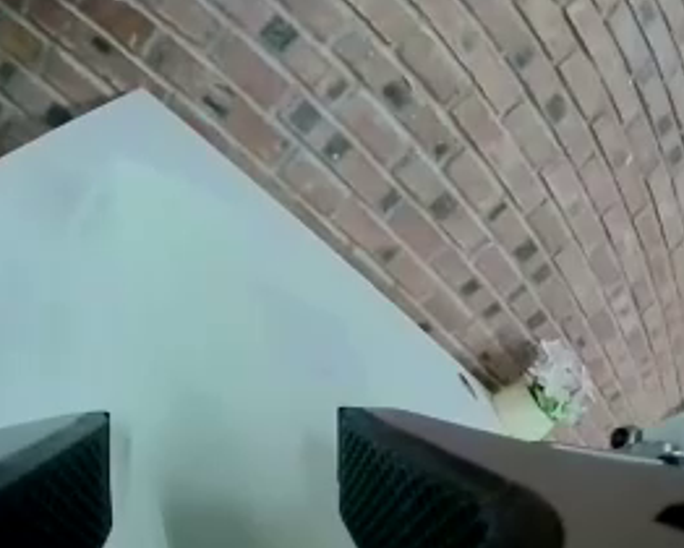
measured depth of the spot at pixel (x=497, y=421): 78.8 cm
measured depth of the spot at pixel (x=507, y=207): 66.8 cm
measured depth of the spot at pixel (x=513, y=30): 50.3 cm
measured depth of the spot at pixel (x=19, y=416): 12.1 cm
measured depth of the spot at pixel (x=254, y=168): 55.0 cm
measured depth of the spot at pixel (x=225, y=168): 48.6 cm
